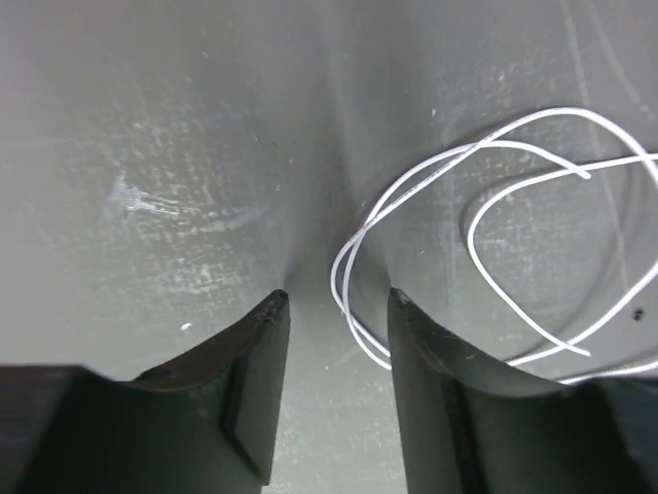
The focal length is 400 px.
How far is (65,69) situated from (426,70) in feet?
0.368

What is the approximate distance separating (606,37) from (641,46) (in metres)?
0.011

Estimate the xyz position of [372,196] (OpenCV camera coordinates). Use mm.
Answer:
(13, -18, 139)

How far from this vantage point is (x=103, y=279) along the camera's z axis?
6.07 inches

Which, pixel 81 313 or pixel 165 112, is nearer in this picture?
pixel 165 112

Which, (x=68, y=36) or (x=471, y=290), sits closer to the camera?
(x=68, y=36)

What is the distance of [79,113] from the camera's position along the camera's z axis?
12.9 centimetres

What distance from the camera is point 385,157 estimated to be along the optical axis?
134mm

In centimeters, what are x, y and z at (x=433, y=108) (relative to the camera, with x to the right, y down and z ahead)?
(3.1, -4.4, 12.7)

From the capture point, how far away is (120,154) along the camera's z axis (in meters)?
0.134

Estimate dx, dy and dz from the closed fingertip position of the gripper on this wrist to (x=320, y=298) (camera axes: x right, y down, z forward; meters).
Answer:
(-0.006, 0.001, 0.007)

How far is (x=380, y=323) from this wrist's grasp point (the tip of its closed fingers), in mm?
24

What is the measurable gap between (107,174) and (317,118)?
0.075m

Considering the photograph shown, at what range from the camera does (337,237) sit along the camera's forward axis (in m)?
0.146

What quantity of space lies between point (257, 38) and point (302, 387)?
0.136m

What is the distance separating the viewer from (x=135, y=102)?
0.128 metres

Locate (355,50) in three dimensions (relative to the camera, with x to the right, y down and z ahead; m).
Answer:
(0.006, -0.059, 0.121)

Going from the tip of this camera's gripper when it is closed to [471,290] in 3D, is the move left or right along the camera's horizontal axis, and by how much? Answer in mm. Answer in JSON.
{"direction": "right", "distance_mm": 52}

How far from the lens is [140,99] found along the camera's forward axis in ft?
0.417

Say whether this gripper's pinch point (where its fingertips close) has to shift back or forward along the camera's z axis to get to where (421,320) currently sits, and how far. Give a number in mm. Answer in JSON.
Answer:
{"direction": "back", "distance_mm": 40}

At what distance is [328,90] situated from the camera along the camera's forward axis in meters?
0.125

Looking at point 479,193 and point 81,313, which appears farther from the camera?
point 81,313

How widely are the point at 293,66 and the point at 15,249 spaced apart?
0.124 m

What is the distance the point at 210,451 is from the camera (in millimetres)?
64

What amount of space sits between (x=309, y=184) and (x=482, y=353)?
0.259 feet
